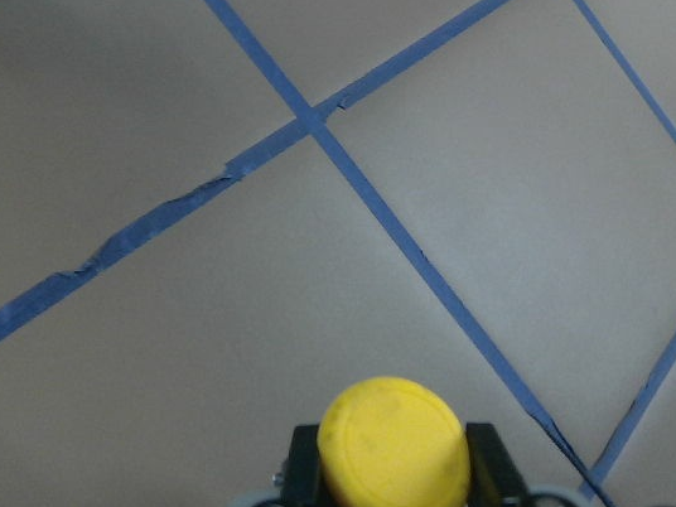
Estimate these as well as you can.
1. How far are the surface at column 641, row 59 and the surface at column 324, row 404 from each other, in centimetres? Leave out the unit.
33.7
2. The surface at column 656, row 469 is how far from the camera, in centimetres? Leave out the unit.
32.7
3. what depth is the surface at column 658, row 32 at
Answer in centimetres. Leave out the unit.
42.8
4. depth from camera for the surface at column 274, row 299
Answer in centimetres. Leave out the unit.
26.0
5. Determine the distance from the surface at column 256, row 346 to the surface at column 656, row 469. Answer in centimetres. Leave out the unit.
24.1
6. Am I right that the surface at column 346, row 323 is closer to the camera than the surface at column 641, row 59, or not? (Y/N)
Y.
